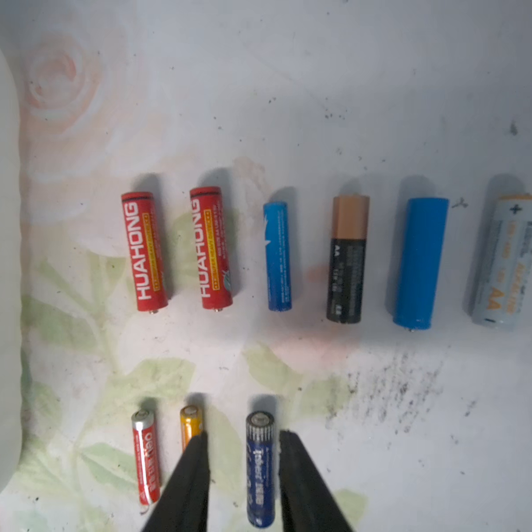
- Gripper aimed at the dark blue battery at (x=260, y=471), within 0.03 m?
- No
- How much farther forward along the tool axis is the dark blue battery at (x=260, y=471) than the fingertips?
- 0.9 in along the approach axis.
